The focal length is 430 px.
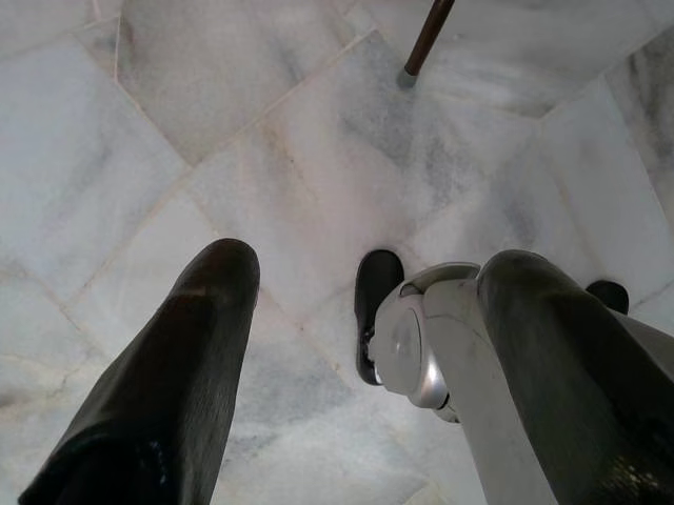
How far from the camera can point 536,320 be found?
7.6 centimetres

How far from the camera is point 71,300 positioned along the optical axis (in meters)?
0.638

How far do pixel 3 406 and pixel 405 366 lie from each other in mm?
676

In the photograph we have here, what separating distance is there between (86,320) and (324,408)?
1.255 ft

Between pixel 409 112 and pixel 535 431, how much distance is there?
59.9 centimetres

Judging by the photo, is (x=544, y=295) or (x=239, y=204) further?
(x=239, y=204)

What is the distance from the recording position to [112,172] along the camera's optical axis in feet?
2.052

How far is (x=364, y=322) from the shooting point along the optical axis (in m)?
0.598

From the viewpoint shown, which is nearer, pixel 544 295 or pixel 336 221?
pixel 544 295

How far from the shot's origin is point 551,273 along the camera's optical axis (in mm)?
86

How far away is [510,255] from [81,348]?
2.326ft

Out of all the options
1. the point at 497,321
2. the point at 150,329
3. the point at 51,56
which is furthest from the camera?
the point at 51,56

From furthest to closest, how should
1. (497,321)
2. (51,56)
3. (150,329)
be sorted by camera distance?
1. (51,56)
2. (497,321)
3. (150,329)

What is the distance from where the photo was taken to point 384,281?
600 millimetres

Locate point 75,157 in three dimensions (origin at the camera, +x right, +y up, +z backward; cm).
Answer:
(-38.8, 13.5, -62.5)

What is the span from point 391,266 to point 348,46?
1.070ft

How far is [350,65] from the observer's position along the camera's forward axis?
0.622 metres

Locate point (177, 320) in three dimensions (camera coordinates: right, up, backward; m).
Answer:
(-0.025, -0.011, -0.067)

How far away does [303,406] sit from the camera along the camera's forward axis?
64.2 cm

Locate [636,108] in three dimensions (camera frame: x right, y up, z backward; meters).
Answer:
(0.445, 0.210, -0.632)

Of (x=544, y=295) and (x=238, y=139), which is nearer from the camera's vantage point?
(x=544, y=295)

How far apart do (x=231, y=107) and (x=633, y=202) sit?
2.019 ft

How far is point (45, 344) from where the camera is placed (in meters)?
0.642
